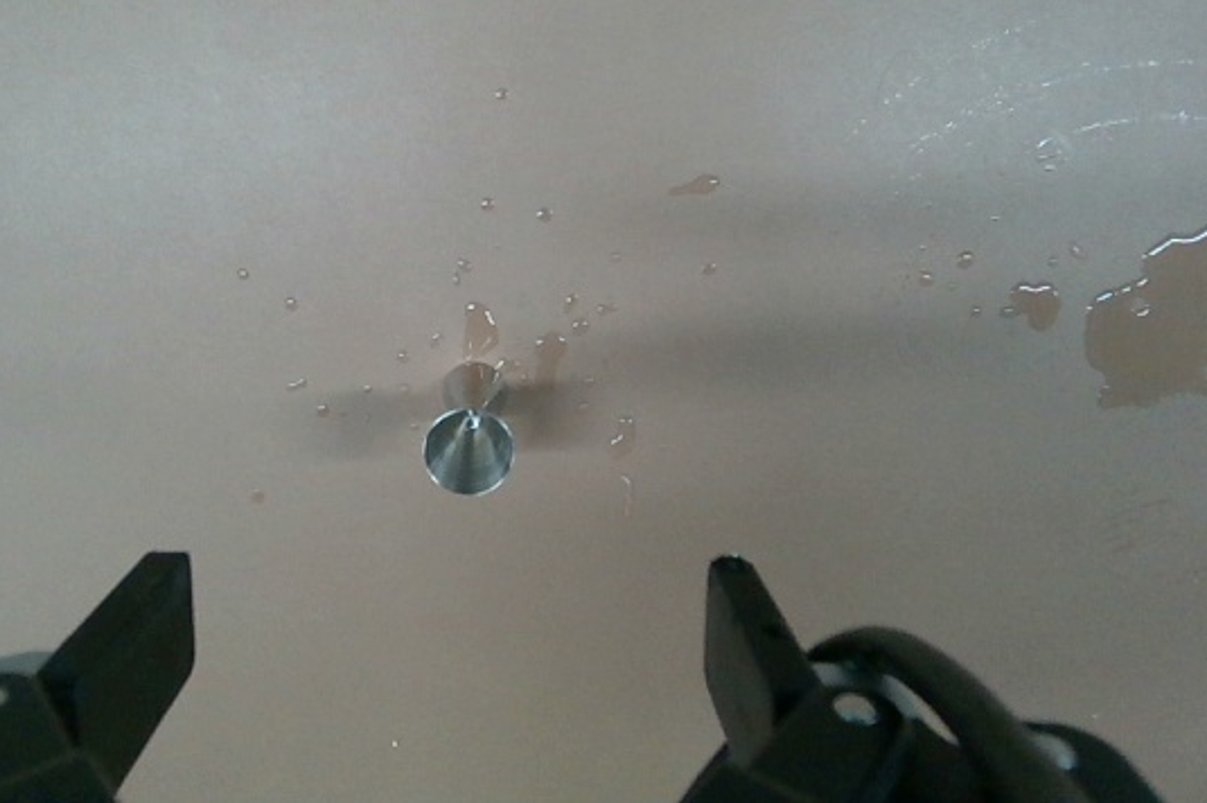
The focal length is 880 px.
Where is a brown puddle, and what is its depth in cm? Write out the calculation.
Location: (1153, 314)
Endpoints: (1151, 251), (1151, 402)
Apparent size = 402 − 251 = 151 px
Real size ≈ 10.1 cm
Distance = focal length × real size / apparent size = 880 × 10.1 / 151 = 58.9 cm
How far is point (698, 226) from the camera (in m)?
0.559
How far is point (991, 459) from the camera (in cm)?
57.9
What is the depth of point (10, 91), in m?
0.546
